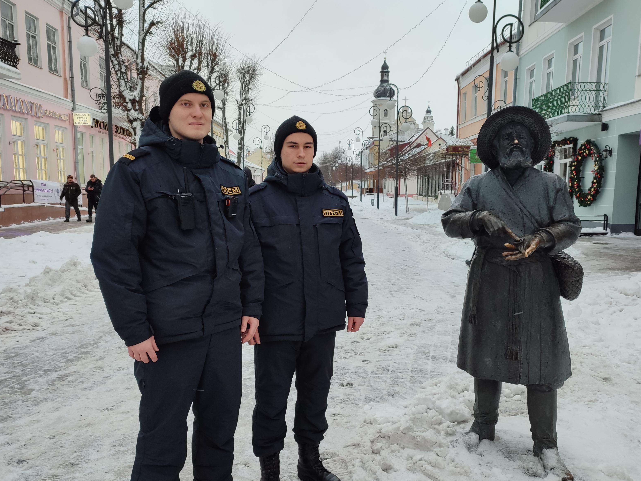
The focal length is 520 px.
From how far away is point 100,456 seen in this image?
10.4 ft

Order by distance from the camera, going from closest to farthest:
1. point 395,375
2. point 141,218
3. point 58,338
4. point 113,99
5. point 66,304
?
point 141,218 → point 395,375 → point 58,338 → point 66,304 → point 113,99

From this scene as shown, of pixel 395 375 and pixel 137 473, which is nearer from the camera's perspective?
pixel 137 473

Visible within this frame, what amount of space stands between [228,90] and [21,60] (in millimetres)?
14113

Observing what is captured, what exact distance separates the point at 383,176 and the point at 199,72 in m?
23.9

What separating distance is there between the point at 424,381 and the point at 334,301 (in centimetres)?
196

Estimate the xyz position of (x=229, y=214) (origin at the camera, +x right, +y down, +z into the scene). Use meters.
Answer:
(-0.41, -0.12, 2.45)

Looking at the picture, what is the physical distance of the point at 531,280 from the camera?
277cm

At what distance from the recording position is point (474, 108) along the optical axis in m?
31.8

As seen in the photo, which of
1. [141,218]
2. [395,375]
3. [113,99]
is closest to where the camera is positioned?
[141,218]

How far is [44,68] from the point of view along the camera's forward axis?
78.6 feet

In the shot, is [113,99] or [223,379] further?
[113,99]

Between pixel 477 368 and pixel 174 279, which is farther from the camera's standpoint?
pixel 477 368

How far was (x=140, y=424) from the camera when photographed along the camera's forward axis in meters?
2.33

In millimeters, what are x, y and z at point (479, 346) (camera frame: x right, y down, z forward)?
(907, 604, 2893)

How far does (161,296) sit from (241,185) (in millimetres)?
682

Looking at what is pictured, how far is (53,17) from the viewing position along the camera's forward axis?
2508 cm

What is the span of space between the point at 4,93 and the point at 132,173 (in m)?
22.1

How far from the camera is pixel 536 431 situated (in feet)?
9.43

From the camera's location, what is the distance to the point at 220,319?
235cm

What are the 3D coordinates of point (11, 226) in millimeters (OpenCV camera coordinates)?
(-10378, -460, 18349)

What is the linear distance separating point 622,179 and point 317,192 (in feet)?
52.2

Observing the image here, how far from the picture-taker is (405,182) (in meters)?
33.8
